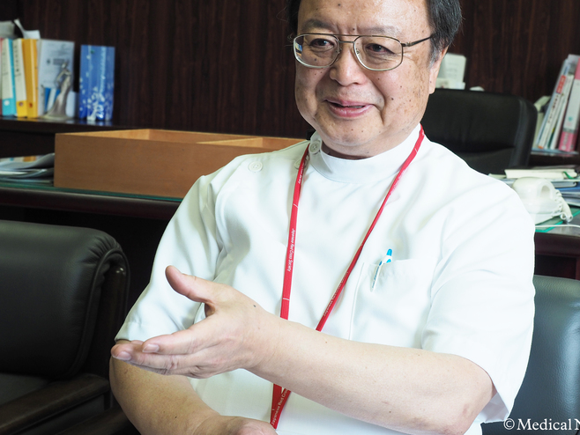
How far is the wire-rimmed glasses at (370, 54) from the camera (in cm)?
137.1
